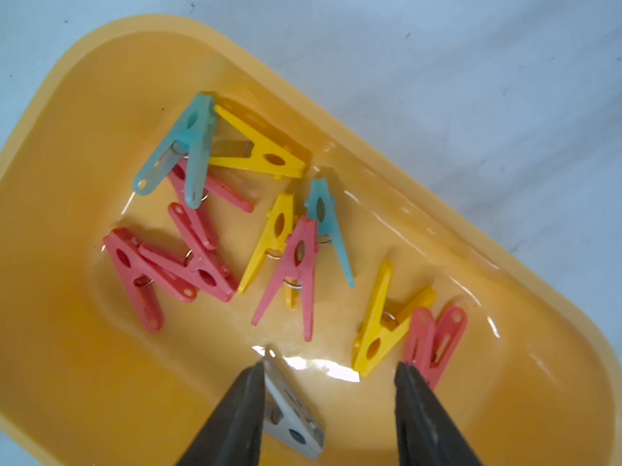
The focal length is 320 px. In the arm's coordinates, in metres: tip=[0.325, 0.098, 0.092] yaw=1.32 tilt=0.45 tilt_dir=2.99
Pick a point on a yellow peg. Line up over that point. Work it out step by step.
Yellow peg: at (381, 332)
Going straight down, the gripper lands at: (341, 298)
Offset right in the image ≈ 0.021 m
Offset up in the image ≈ -0.012 m
Image right, in the arm's axes = (cos(yaw), sin(yaw)) = (cos(1.32), sin(1.32)) = (0.248, 0.969)
Image up, in the arm's axes = (-sin(yaw), cos(yaw)) = (-0.969, 0.248)
Move = offset right × image right + offset up × image up = 0.021 × (0.248, 0.969) + (-0.012) × (-0.969, 0.248) = (0.017, 0.017) m
Target = tip + move = (0.325, 0.098) + (0.017, 0.017) = (0.342, 0.115) m
Distance to move = √(0.017² + 0.017²) = 0.024 m
Lined up before the move (within 0.02 m)? 0.024 ≥ 0.02, so no
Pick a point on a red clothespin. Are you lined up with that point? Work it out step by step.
Red clothespin: at (432, 340)
Going straight down, the gripper lands at: (341, 298)
Offset right in the image ≈ 0.047 m
Offset up in the image ≈ -0.016 m
Image right, in the arm's axes = (cos(yaw), sin(yaw)) = (cos(1.32), sin(1.32)) = (0.248, 0.969)
Image up, in the arm's axes = (-sin(yaw), cos(yaw)) = (-0.969, 0.248)
Move = offset right × image right + offset up × image up = 0.047 × (0.248, 0.969) + (-0.016) × (-0.969, 0.248) = (0.027, 0.042) m
Target = tip + move = (0.325, 0.098) + (0.027, 0.042) = (0.352, 0.140) m
Distance to move = √(0.027² + 0.042²) = 0.050 m
Lined up (within 0.02 m)? 0.050 ≥ 0.02, so no
